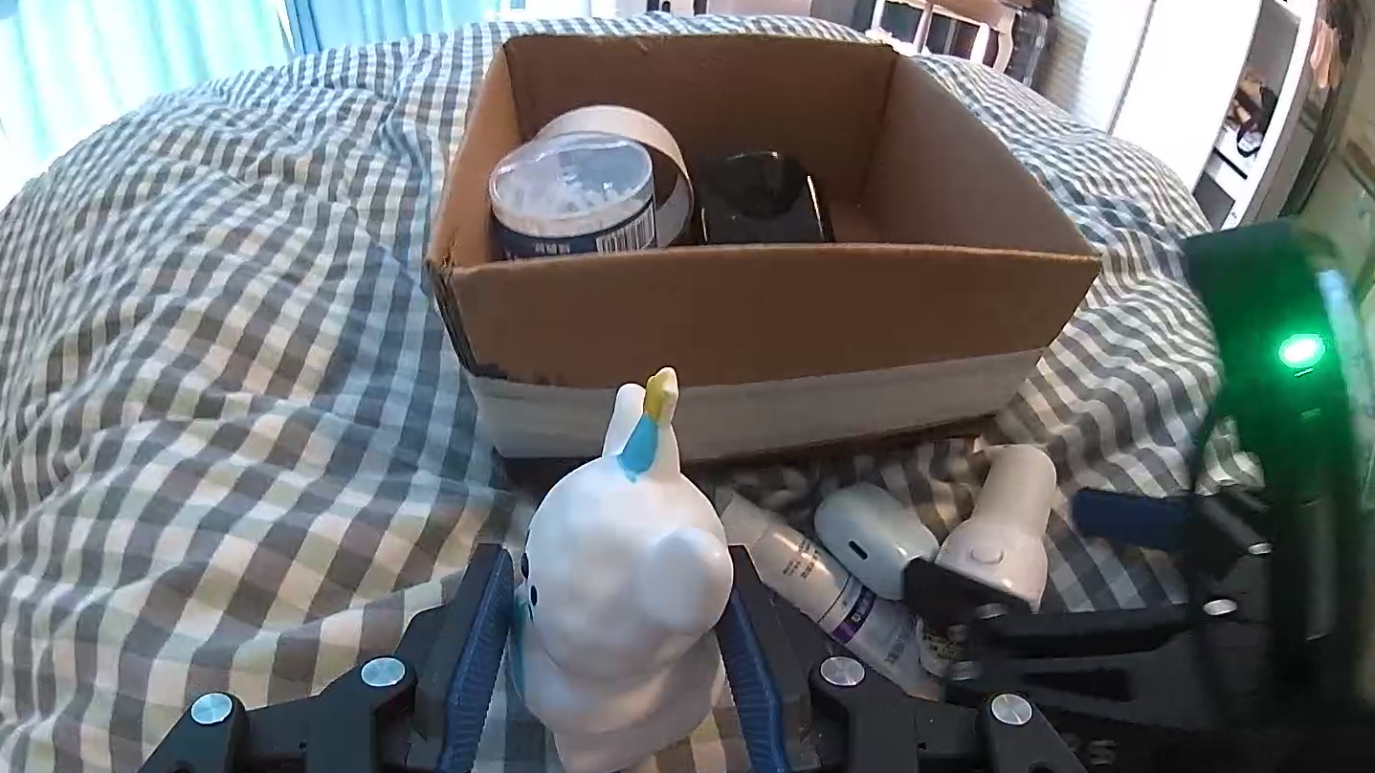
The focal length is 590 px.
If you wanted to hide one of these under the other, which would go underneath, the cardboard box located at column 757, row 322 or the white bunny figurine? the white bunny figurine
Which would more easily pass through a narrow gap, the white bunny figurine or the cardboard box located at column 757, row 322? the white bunny figurine
